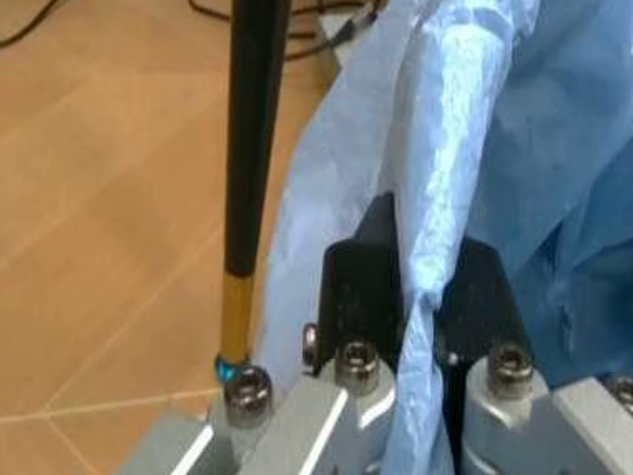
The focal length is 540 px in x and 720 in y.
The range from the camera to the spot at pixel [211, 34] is 82.3cm.
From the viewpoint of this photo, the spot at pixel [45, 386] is 49.2cm away.
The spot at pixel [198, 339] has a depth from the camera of 52.8cm.
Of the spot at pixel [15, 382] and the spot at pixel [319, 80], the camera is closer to the spot at pixel [15, 382].
